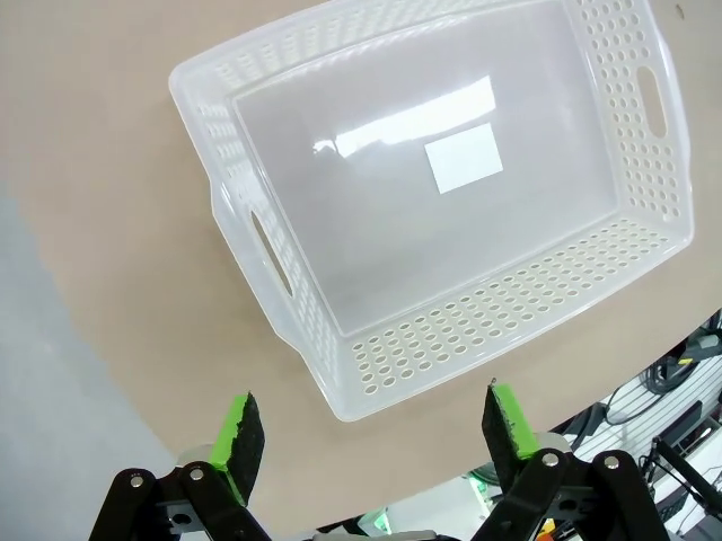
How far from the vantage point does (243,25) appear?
0.708ft

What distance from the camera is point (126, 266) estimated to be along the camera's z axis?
25.7cm

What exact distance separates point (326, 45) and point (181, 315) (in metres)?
0.207

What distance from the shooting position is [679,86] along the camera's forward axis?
0.265m

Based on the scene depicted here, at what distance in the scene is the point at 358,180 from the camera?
0.261m

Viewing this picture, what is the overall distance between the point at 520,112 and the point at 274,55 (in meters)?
0.173

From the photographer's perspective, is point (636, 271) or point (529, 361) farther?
point (529, 361)

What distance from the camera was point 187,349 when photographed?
0.284m

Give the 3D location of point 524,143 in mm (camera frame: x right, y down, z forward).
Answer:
(118, -95, 267)

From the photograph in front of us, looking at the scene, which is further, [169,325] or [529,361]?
[529,361]

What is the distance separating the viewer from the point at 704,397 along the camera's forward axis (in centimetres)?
65.2

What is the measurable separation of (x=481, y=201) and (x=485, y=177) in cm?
1.7

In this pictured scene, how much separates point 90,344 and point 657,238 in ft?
1.456

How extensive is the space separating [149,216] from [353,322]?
6.39 inches

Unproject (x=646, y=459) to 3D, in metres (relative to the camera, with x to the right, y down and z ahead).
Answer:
(0.554, 0.354, 0.594)

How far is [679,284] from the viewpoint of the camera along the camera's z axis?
33.9 centimetres

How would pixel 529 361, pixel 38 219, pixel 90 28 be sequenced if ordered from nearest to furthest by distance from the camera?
pixel 90 28 → pixel 38 219 → pixel 529 361

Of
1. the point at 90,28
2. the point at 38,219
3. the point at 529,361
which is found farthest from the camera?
the point at 529,361

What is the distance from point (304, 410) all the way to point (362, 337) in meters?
0.082

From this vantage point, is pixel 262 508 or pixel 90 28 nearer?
pixel 90 28

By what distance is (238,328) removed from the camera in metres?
0.285

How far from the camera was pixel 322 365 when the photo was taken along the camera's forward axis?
227mm

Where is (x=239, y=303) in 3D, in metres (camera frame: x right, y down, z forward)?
(-0.085, 0.019, 0.278)
